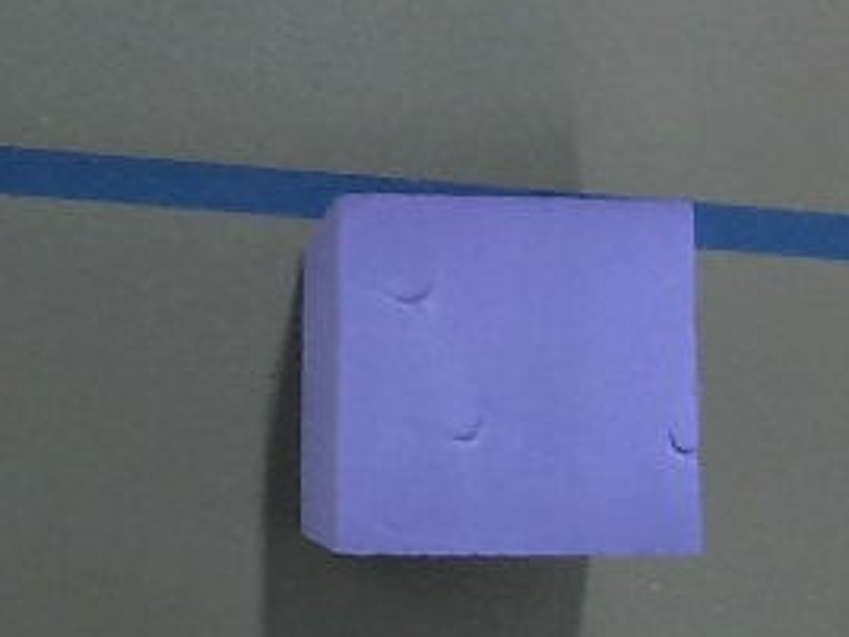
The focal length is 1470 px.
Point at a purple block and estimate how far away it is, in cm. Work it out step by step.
Position in the image: (498, 343)
Opposite edges: (500, 198), (500, 553)
Size in pixels = 553 - 198 = 355 px
Actual size: about 5.9 cm
Depth = focal length * actual size / size in pixels = 1470 * 5.9 / 355 = 24.4 cm
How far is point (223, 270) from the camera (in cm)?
30.2
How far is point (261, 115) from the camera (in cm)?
30.6
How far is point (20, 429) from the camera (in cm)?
29.6
